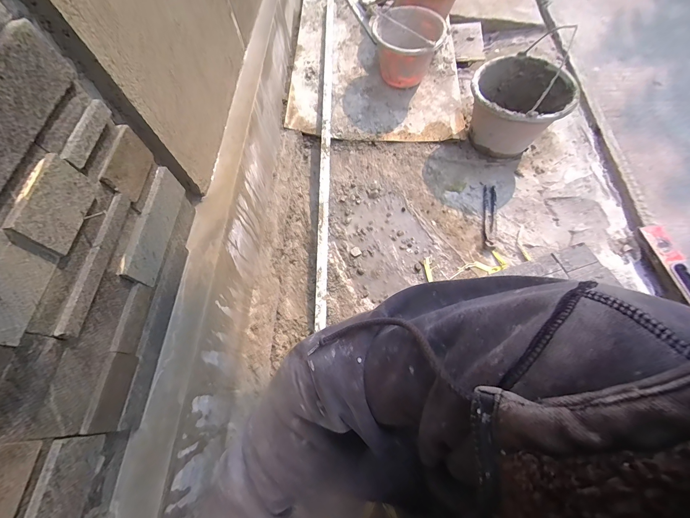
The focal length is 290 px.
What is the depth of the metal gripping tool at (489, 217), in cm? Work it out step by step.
Edge pixels: (490, 186), (488, 248)
Real size across the line of sight ≈ 18.8 cm
Apparent size = √((490 − 488)² + (248 − 186)²) = 62 px
Depth = focal length × real size / apparent size = 290 × 18.8 / 62 = 87.9 cm
